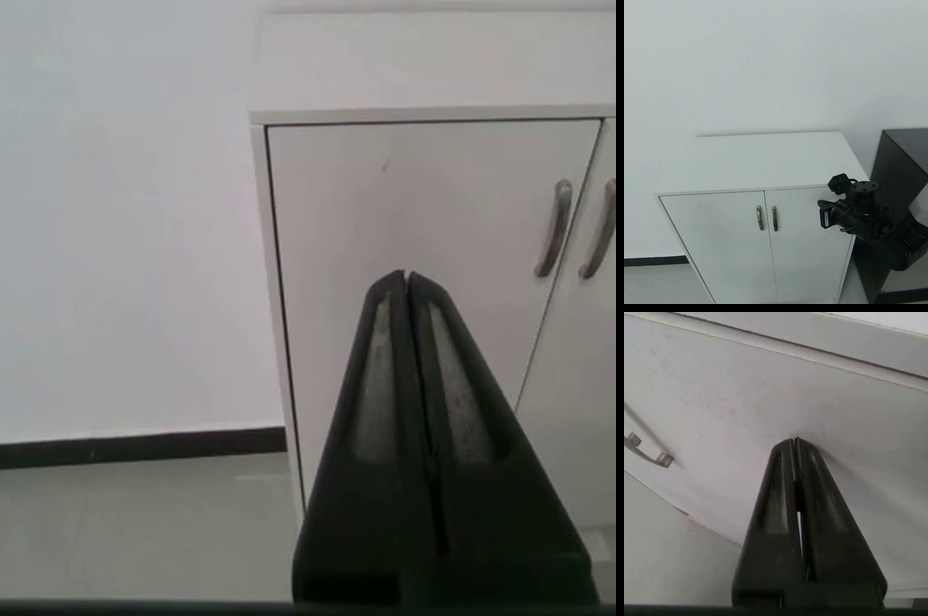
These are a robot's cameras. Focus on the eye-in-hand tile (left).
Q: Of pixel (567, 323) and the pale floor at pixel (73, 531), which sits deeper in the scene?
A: the pale floor at pixel (73, 531)
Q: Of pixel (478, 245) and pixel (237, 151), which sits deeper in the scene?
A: pixel (237, 151)
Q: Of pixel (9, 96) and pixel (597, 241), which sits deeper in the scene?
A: pixel (9, 96)
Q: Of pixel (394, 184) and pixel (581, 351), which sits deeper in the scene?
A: pixel (581, 351)
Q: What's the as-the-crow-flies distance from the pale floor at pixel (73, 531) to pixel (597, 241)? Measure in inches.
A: 36.5 inches
